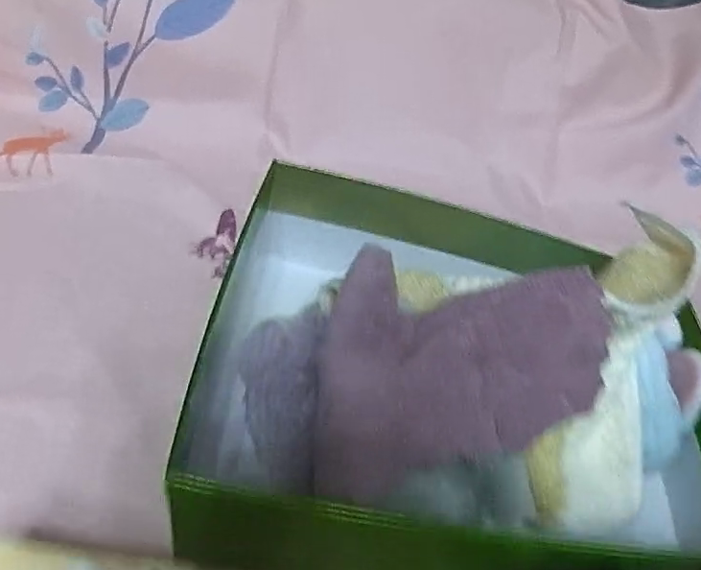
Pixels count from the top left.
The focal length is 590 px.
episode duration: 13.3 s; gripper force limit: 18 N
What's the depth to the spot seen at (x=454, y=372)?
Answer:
~0.213m
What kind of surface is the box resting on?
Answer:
It is resting on a pink fabric printed with plants and animals.
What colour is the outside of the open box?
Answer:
The outside of the box is green.
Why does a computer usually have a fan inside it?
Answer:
A fan moves air over hot parts such as the processor so they don't overheat.
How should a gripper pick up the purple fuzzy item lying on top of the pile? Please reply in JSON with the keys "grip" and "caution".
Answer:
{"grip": "Pinch a raised fold of the soft material gently from above and lift slowly.", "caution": "Avoid catching the box's edges or dragging out the other soft items along with it."}
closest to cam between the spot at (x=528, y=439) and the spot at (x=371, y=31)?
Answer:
the spot at (x=528, y=439)
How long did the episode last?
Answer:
The episode lasted 13.3 s.
